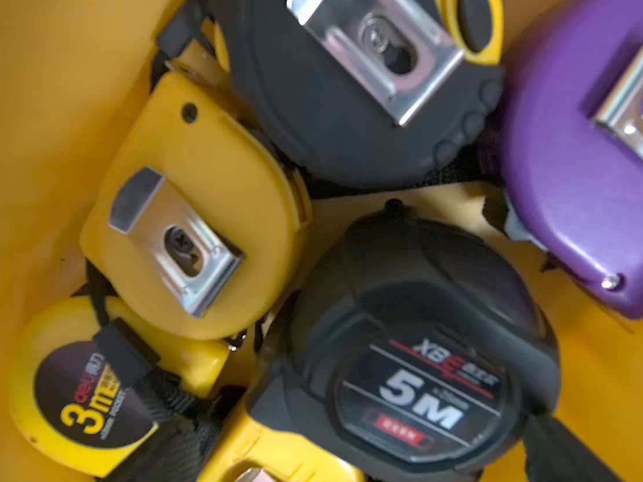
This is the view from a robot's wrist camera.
> What's the minimum gripper opening that fits around the black tape measure seen at column 411, row 346? Use centimetres. Digits only.
6.2
> how far away is the black tape measure seen at column 411, row 346 from the camera in this shot
Use centimetres. Digits only.
8.8
